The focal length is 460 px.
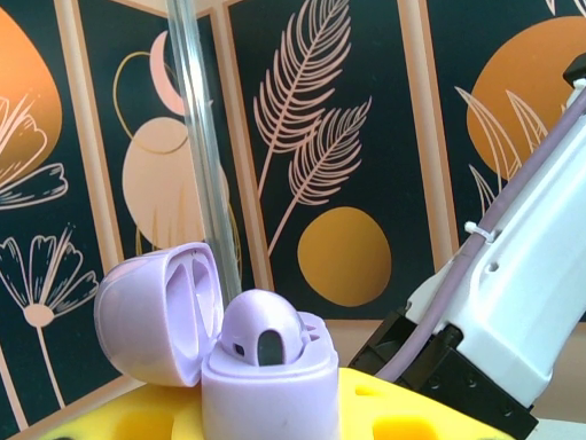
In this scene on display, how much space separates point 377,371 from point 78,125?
2.008 ft

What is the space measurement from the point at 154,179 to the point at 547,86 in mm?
629

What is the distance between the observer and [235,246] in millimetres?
917

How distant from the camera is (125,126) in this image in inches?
29.61

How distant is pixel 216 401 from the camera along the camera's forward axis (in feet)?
0.203

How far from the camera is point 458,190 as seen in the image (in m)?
0.713

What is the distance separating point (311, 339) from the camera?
0.071 meters

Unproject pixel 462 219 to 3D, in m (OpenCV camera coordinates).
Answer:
(0.263, -0.001, 0.716)

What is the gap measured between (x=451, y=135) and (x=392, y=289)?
26.9 cm

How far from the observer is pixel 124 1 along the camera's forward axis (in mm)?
779

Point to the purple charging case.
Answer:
(267, 406)

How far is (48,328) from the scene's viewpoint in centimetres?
59.6

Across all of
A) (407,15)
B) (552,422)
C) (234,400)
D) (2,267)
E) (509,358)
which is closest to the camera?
(234,400)

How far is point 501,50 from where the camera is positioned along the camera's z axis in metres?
0.658

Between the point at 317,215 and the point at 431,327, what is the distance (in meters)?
0.610

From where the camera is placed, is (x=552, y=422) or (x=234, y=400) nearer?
(x=234, y=400)

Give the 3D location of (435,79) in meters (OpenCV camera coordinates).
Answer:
(0.217, -0.214, 0.704)

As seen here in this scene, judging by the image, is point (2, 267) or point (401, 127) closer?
point (2, 267)
